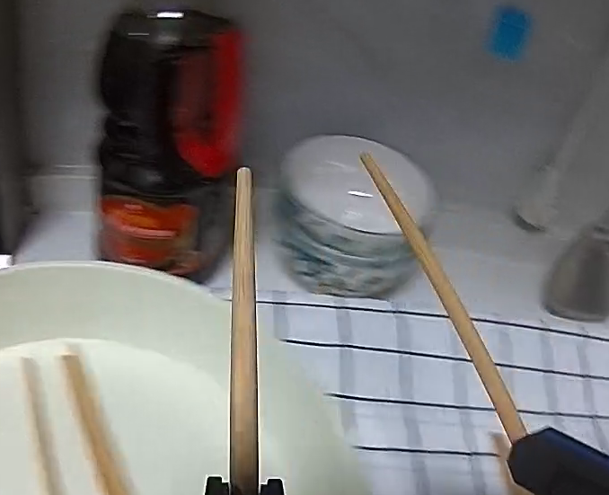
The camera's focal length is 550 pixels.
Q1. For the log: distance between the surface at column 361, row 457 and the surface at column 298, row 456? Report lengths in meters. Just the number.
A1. 0.067

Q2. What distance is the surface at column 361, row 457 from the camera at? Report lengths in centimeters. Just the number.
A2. 33.7

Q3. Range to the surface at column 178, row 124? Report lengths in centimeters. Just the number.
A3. 33.7

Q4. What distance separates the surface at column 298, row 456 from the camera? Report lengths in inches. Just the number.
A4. 11.3

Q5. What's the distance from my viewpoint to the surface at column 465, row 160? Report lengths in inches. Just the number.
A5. 19.6

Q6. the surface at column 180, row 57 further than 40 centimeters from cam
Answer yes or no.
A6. No

